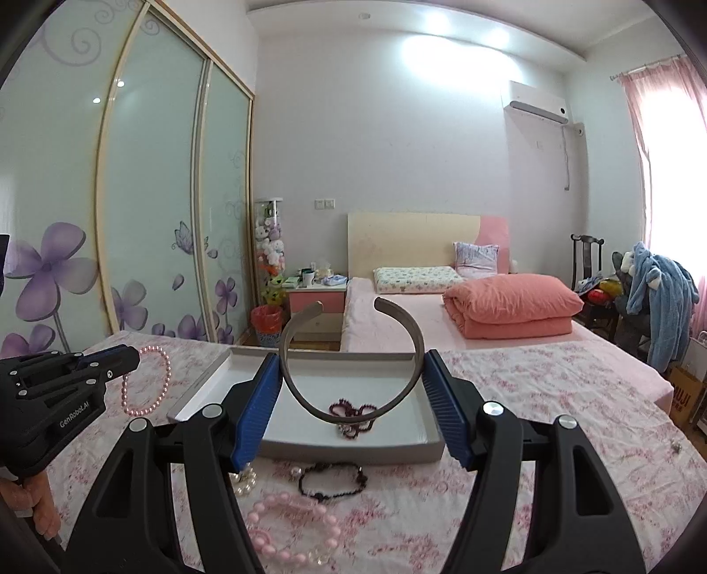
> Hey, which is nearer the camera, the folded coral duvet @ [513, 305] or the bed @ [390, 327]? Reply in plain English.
Of the folded coral duvet @ [513, 305] and the bed @ [390, 327], the camera is closer to the folded coral duvet.
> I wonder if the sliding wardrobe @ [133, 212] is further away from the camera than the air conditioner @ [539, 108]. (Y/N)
N.
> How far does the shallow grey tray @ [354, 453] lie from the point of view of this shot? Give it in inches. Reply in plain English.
The estimated depth of the shallow grey tray @ [354, 453] from the camera is 9.2 in.
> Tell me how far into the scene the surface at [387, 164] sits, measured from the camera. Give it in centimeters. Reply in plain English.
The surface at [387, 164] lies at roughly 218.7 cm from the camera.
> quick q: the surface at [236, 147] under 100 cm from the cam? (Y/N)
N.
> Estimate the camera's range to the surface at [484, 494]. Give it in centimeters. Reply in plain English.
The depth of the surface at [484, 494] is 4.3 cm.
